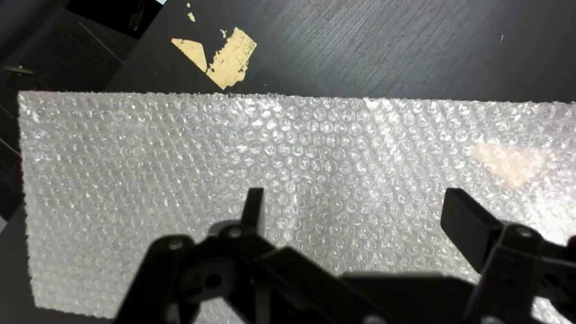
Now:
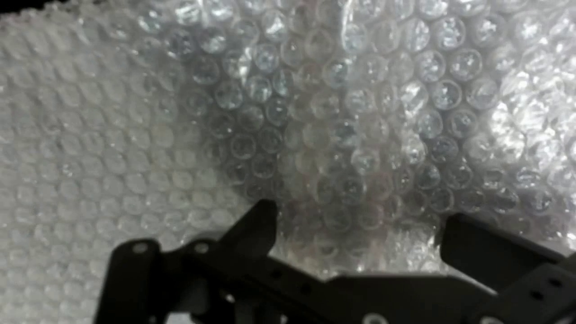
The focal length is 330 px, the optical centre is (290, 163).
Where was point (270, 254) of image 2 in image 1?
on the gripper
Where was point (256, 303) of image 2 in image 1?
on the gripper
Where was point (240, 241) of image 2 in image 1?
on the gripper
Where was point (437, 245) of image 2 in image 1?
on the gripper
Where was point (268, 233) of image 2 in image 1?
on the gripper
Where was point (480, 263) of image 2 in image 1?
on the gripper
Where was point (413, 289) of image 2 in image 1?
on the gripper
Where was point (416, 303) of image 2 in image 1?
on the gripper
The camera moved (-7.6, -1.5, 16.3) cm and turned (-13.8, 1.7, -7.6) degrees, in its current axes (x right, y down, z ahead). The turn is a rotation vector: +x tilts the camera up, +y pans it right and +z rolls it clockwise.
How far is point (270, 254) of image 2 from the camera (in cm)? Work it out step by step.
Match in image 1: it moves with the camera, so can't triangulate
Estimated depth ≈ 10.2 cm
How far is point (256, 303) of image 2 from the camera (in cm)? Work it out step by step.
Match in image 1: it moves with the camera, so can't triangulate
Estimated depth ≈ 9.1 cm
